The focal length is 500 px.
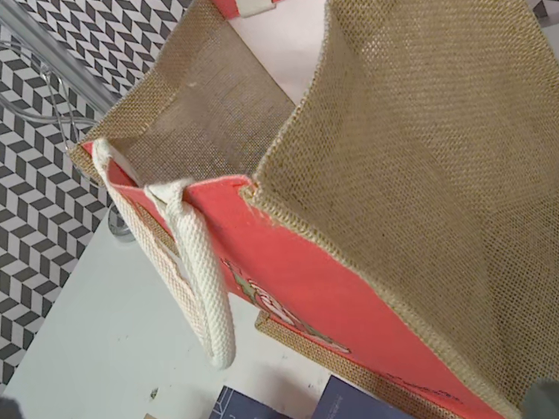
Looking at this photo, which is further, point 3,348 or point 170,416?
point 3,348

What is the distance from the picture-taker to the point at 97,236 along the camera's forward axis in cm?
73.5

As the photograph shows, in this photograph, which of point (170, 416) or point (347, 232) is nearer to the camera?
point (347, 232)

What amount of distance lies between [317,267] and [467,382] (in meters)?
0.083

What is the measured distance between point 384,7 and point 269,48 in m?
0.223

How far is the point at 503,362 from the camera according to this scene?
26.5cm

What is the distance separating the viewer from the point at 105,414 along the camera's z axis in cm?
51.3

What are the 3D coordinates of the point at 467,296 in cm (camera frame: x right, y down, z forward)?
(8.3, 3.4, 24.3)

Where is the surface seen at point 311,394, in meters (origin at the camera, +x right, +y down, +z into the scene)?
(0.021, 0.126, 0.401)

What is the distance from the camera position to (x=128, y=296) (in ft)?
1.984

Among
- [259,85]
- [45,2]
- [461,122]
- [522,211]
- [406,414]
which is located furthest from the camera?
[45,2]

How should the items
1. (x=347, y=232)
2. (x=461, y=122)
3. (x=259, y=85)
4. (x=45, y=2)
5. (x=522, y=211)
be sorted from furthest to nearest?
1. (x=45, y=2)
2. (x=259, y=85)
3. (x=522, y=211)
4. (x=461, y=122)
5. (x=347, y=232)

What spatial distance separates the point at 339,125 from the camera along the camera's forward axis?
185 mm

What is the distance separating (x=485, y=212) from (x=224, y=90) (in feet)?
0.777

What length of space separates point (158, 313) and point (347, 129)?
0.418 metres

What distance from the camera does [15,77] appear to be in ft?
2.455

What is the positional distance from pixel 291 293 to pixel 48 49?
69.1cm

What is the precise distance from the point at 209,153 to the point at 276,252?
192 millimetres

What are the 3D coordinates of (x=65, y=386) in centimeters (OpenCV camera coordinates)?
(-24.4, 18.4, 57.3)

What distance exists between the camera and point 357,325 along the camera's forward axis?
26.6cm

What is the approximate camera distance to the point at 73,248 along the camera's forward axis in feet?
2.711

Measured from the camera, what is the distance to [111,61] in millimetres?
763
